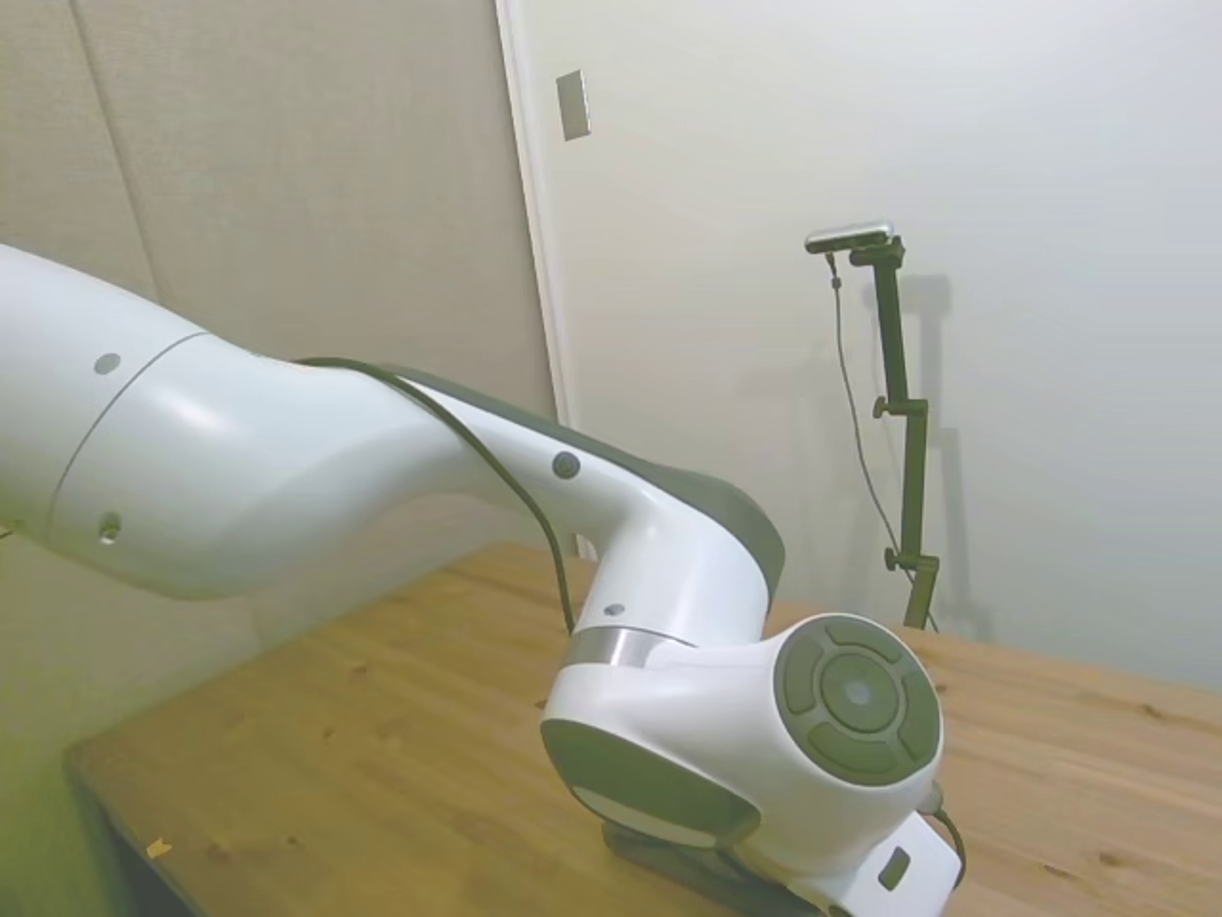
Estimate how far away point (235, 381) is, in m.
0.301
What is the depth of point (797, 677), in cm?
29.7
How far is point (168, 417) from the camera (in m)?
0.280
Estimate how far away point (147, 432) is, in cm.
27.6
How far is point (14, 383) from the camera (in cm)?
26.8
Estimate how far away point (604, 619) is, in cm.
36.4
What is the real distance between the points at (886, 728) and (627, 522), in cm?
16.2
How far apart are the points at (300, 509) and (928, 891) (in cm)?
36.2
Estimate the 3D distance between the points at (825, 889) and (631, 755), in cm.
14.6
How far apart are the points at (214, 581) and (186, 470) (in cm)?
4.9
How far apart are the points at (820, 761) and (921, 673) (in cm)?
6.0
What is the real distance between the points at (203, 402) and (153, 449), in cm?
2.5
